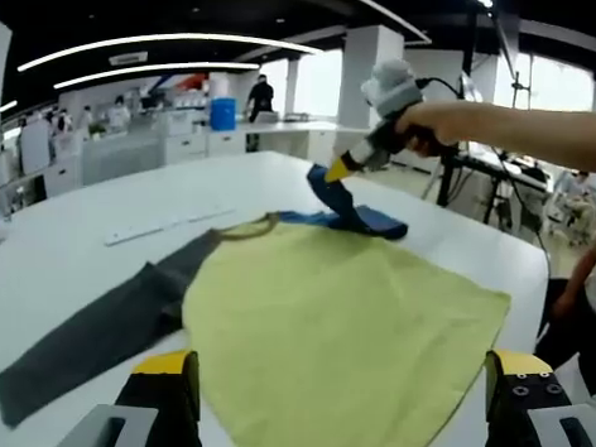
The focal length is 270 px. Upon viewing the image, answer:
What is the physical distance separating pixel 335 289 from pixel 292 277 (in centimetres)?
5.9

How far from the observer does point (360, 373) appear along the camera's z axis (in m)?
0.210

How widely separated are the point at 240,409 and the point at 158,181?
800 mm

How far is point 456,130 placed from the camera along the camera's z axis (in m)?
0.268

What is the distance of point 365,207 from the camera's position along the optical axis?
599mm

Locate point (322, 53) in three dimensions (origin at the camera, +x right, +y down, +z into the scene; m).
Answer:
(0.393, -3.774, 5.078)

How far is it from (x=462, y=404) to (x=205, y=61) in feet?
24.298

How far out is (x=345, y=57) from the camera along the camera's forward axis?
3.990 meters

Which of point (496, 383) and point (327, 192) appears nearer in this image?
point (496, 383)

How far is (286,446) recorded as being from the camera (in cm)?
14.8

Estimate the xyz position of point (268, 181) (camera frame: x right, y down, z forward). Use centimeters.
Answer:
(-8.8, -12.4, 78.0)

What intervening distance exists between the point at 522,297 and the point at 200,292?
462 millimetres

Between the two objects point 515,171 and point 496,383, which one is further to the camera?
point 515,171

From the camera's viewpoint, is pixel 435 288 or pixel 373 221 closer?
pixel 435 288

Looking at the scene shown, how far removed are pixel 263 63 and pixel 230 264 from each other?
7.244m

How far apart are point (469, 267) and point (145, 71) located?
726.8 cm

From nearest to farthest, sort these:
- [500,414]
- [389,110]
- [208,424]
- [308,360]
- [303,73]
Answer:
[500,414] → [208,424] → [308,360] → [389,110] → [303,73]

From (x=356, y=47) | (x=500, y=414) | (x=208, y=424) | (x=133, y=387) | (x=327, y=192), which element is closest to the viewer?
(x=500, y=414)

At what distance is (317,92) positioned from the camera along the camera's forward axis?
5.353 meters

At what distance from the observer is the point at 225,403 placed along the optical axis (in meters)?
0.182

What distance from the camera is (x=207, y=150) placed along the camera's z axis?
2.371 metres

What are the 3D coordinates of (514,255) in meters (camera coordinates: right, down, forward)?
(0.429, 0.059, 0.405)

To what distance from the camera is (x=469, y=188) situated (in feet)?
6.671
